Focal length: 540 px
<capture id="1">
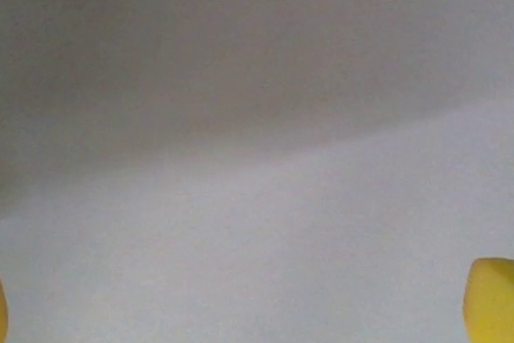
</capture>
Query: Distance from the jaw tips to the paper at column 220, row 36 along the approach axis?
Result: About 0.034m
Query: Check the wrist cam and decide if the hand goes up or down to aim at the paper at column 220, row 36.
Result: Up
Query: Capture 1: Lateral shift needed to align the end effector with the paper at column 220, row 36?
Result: Left 0.003m
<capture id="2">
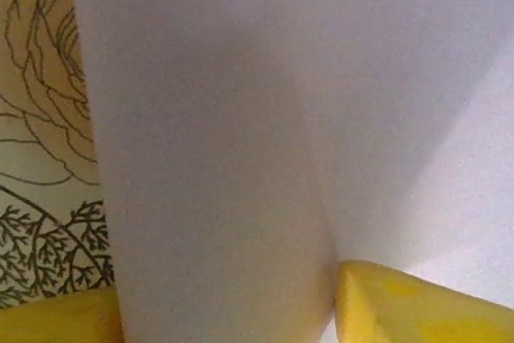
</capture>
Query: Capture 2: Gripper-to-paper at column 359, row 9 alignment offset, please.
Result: Right 0.017m; up 0.049m
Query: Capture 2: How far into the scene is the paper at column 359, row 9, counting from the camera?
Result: About 0.076m
